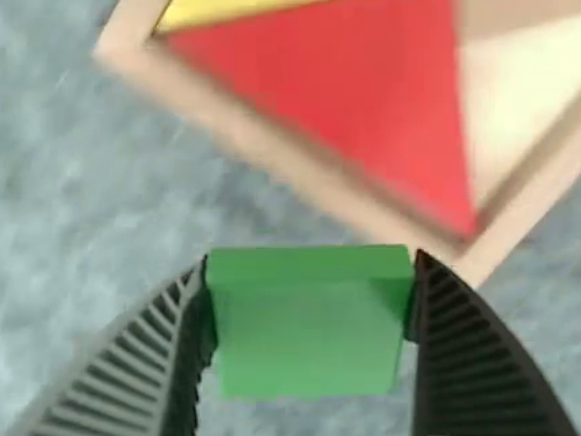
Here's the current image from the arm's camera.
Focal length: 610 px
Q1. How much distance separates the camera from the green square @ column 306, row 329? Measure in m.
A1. 0.124

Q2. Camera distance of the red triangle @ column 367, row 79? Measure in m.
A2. 0.152

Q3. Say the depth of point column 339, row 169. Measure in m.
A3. 0.163

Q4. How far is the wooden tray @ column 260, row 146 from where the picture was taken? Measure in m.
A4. 0.158

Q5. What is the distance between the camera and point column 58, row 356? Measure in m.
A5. 0.192

